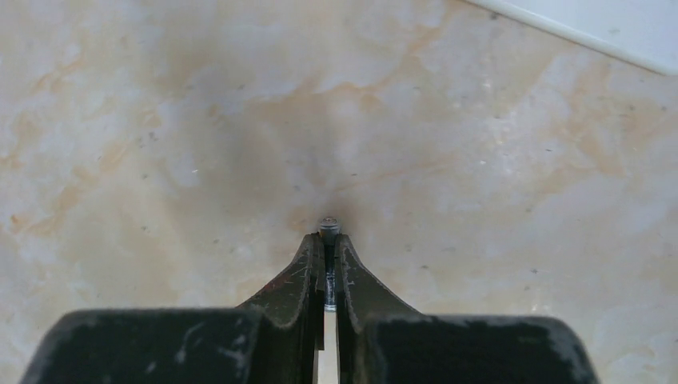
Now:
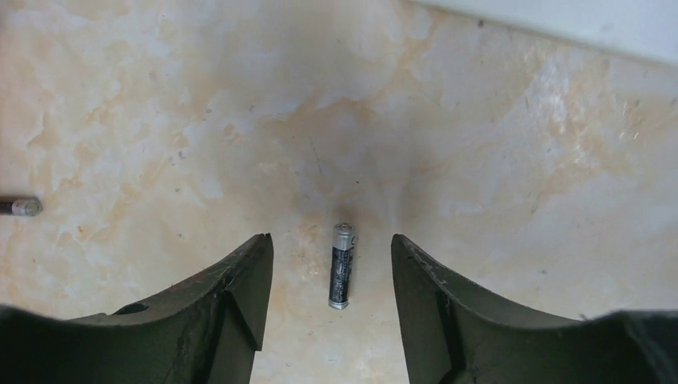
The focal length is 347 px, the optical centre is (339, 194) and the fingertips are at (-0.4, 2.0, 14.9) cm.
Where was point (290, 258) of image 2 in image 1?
[273, 255]
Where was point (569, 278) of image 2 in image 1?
[558, 277]
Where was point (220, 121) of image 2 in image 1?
[202, 99]
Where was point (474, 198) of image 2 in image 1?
[473, 195]
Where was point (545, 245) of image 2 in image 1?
[538, 244]
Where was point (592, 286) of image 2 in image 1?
[579, 284]
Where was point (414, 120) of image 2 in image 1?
[419, 112]
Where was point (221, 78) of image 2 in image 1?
[208, 51]
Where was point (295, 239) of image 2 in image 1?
[280, 235]
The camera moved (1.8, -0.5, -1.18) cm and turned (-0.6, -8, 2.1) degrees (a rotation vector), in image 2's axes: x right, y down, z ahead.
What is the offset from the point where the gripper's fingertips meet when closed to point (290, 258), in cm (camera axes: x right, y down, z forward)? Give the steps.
In image 1: (273, 255)
Lens distortion: small
Without the rotation = (273, 255) rotated by (0.6, 8, -2.1) degrees = (324, 252)
Disparity in x = 324 - 290 = 34 px
Pixels from centre = 324 - 339 = -15 px
Depth = (focal length * move right - pixels from centre * move ahead) / disparity = (347 * 1.8 - (-15) * (-1.18)) / 34 = (624.6 - 17.7) / 34 = 606.9 / 34 = 17.8 cm
Right of the camera = (x - centre x) * depth / focal length = (290 - 339) * 17.8 / 347 = -2.5 cm
Down from the camera = (y - centre y) * depth / focal length = (258 - 194) * 17.8 / 347 = 3.3 cm
From the fingertips = (right, down, depth) - fingertips = (-2.5, 3.3, 17.8) - (-0.4, 2.0, 14.9) = (-2.1, 1.3, 2.9) cm
Would the fingertips close on that exact spot? no
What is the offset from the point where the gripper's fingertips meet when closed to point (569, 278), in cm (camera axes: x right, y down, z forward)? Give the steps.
In image 1: (558, 277)
Lens distortion: small
Without the rotation = (558, 277) rotated by (0.6, 8, -2.1) degrees = (635, 272)
Disparity in x = 635 - 569 = 66 px
Pixels from centre = 635 - 339 = 296 px
Depth = (focal length * move right - pixels from centre * move ahead) / disparity = (347 * 1.8 - 296 * (-1.18)) / 66 = (624.6 - (-349.28)) / 66 = 973.88 / 66 = 14.8 cm
Right of the camera: about 10.0 cm
Down from the camera: about 3.6 cm
From the fingertips = (right, down, depth) - fingertips = (10.0, 3.6, 14.8) - (-0.4, 2.0, 14.9) = (10.4, 1.6, -0.1) cm
Would the fingertips close on that exact spot? no
